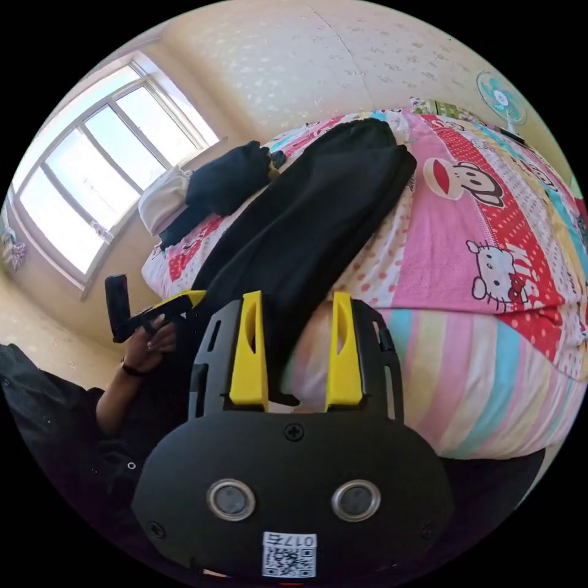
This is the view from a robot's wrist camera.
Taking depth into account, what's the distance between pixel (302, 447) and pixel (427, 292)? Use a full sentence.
Measured point to point, pixel (302, 447) and pixel (427, 292) are 6.0 in apart.
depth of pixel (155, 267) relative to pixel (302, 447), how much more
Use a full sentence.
How much farther pixel (155, 267) is than pixel (302, 447) from the camera: 20.6 in.
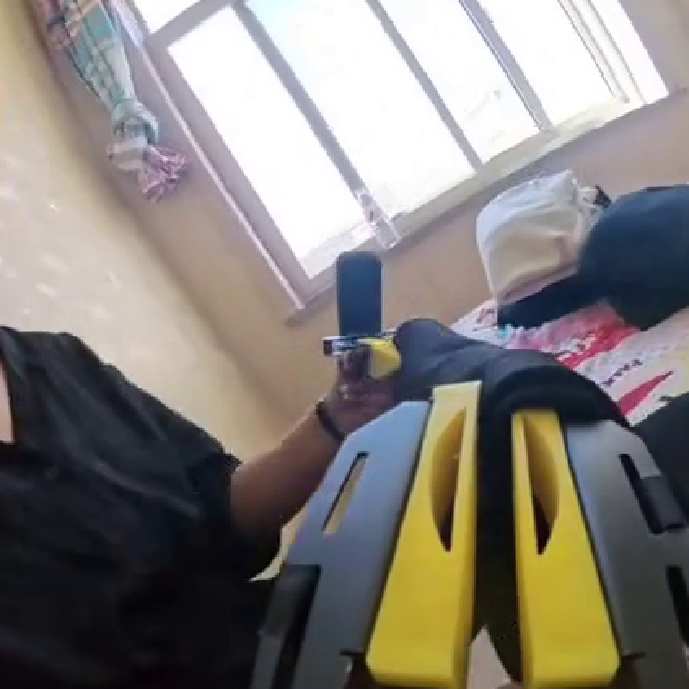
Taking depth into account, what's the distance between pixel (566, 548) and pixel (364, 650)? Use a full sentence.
Measured point to point, pixel (566, 548) and pixel (364, 650) are 1.5 in apart.
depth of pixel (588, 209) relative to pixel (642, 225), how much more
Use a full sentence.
How much farther pixel (588, 209) is than pixel (642, 225) from the camera: 8.1 in.
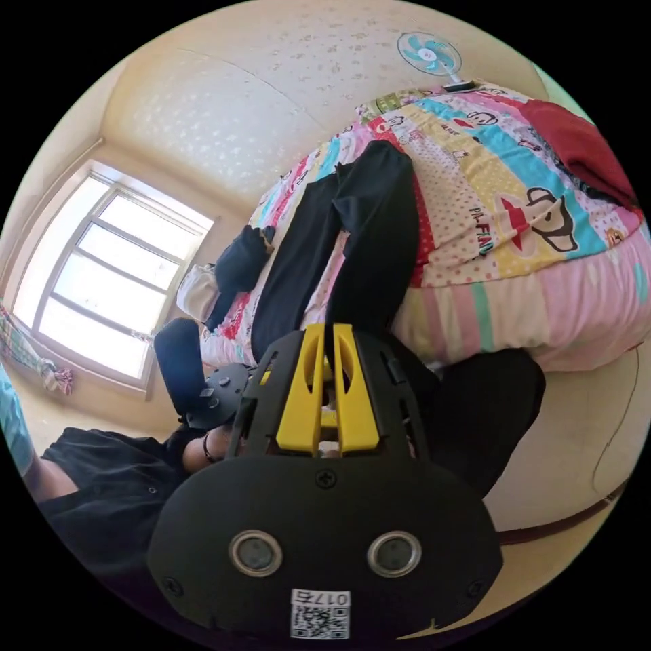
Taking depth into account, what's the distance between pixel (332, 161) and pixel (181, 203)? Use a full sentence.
Measured point to point, pixel (332, 161) and pixel (181, 203) are 68.4 in apart.
